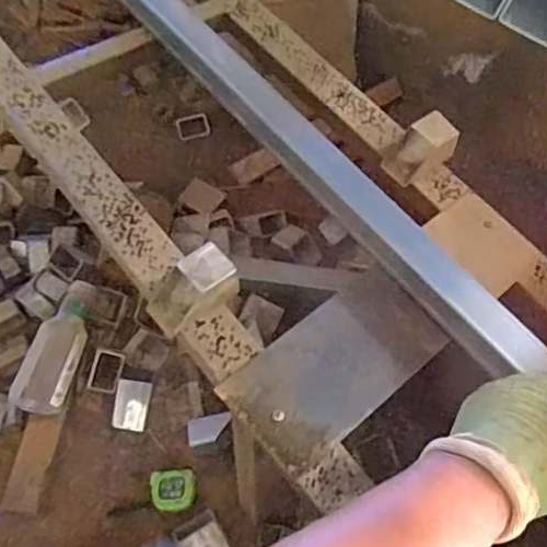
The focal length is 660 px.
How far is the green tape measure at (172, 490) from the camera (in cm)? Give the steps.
Opposite edges: (149, 490), (196, 490)
True size ~ 6.6 cm
Size in pixels = 196 - 149 = 47 px
Distance = focal length * true size / size in pixels = 660 * 6.6 / 47 = 92.7 cm
